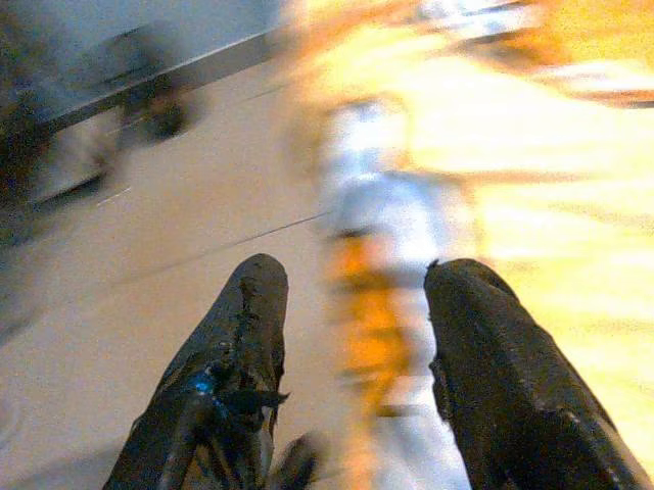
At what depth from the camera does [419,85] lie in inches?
10.32

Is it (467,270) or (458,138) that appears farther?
(458,138)

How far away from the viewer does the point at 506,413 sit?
6.4 centimetres

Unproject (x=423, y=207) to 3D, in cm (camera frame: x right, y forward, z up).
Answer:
(5.2, 22.0, 1.9)

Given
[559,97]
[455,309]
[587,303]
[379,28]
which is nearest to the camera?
[455,309]

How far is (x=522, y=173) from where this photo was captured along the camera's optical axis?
0.202 meters

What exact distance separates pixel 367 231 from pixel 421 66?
116mm

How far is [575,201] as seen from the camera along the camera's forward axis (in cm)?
18.6

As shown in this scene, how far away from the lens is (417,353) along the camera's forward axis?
0.198 metres

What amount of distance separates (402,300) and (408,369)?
1.35 inches

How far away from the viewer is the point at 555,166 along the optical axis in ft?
0.648

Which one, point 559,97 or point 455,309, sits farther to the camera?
point 559,97

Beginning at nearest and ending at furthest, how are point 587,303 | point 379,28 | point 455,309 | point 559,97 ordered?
point 455,309 → point 587,303 → point 559,97 → point 379,28

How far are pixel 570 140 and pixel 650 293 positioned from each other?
0.082 m

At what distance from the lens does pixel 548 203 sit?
190 millimetres

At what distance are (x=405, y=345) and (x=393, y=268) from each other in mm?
41

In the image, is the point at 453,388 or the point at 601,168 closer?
the point at 453,388

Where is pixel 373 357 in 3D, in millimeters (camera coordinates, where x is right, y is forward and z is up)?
(25, 215, -59)

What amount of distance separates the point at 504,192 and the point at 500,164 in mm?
17

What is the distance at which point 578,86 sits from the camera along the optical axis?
0.216 meters

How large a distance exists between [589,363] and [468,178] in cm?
10.1

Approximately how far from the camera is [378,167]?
0.837 feet

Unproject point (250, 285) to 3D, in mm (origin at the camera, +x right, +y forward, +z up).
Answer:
(-15, 85, -8)
